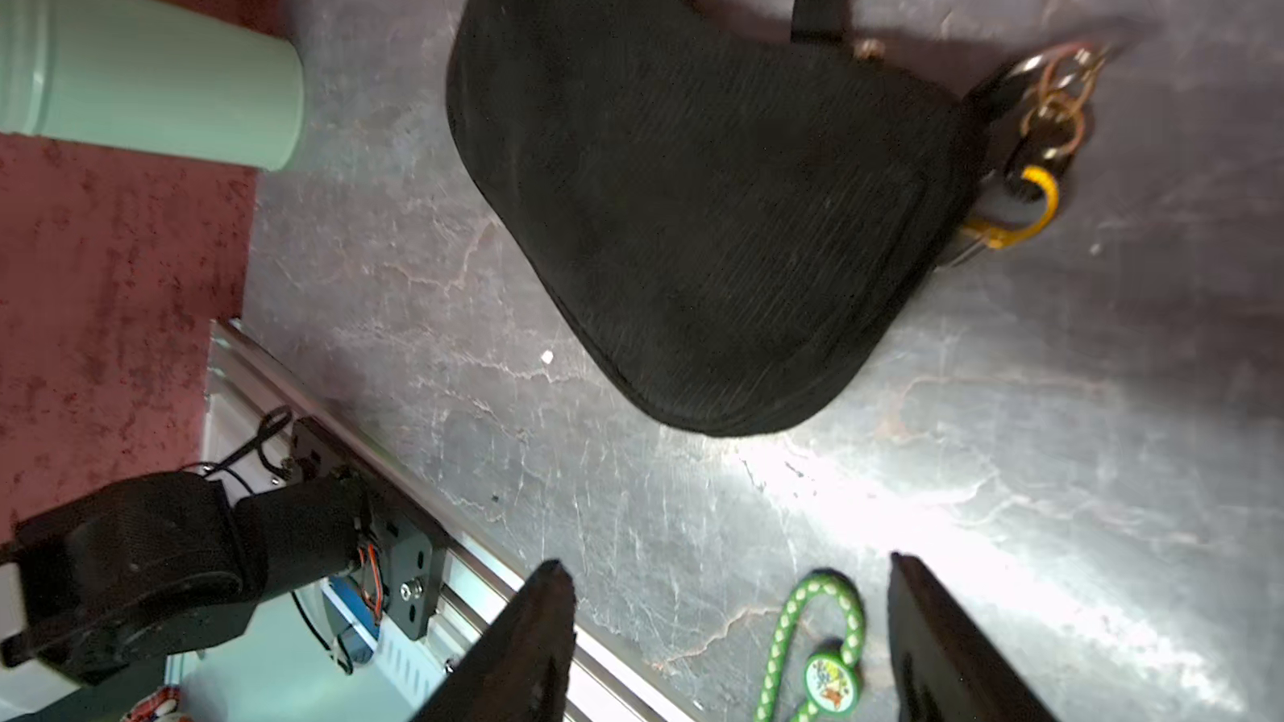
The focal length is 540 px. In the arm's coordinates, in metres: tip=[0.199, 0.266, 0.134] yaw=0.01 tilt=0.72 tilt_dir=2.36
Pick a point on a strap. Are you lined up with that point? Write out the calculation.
Strap: at (820, 15)
Spot straight below the gripper: (903, 439)
Error right in the picture ≈ -0.027 m
Error up in the picture ≈ 0.150 m
Picture right, in the arm's axes = (cos(yaw), sin(yaw)) = (cos(0.01), sin(0.01)) = (1.000, 0.010)
Picture up, in the arm's axes = (-sin(yaw), cos(yaw)) = (-0.010, 1.000)
Move = error right × picture right + error up × picture up = -0.027 × (1.000, 0.010) + 0.150 × (-0.010, 1.000) = (-0.029, 0.150) m
New position = tip + move = (0.199, 0.266) + (-0.029, 0.150) = (0.170, 0.416) m
Length of the move = √((-0.029)² + 0.150²) = 0.153 m
Lined up (within 0.02 m)? 0.153 ≥ 0.02, so no
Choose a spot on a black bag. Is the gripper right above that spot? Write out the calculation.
Black bag: at (728, 189)
Spot straight below the gripper: (903, 439)
Error right in the picture ≈ -0.052 m
Error up in the picture ≈ 0.086 m
Picture right, in the arm's axes = (cos(yaw), sin(yaw)) = (cos(0.01), sin(0.01)) = (1.000, 0.010)
Picture up, in the arm's axes = (-sin(yaw), cos(yaw)) = (-0.010, 1.000)
Move = error right × picture right + error up × picture up = -0.052 × (1.000, 0.010) + 0.086 × (-0.010, 1.000) = (-0.053, 0.085) m
New position = tip + move = (0.199, 0.266) + (-0.053, 0.085) = (0.146, 0.351) m
Length of the move = √((-0.053)² + 0.085²) = 0.100 m
Lined up (within 0.02 m)? 0.100 ≥ 0.02, so no
